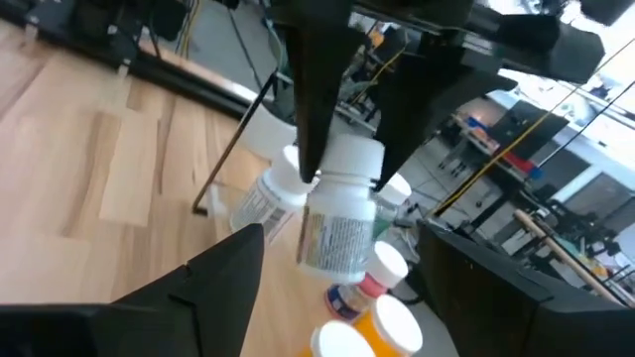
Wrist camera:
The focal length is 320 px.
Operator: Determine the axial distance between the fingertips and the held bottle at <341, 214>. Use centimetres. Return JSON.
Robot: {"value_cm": 3.4}
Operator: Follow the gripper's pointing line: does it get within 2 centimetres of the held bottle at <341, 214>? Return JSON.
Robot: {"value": true}
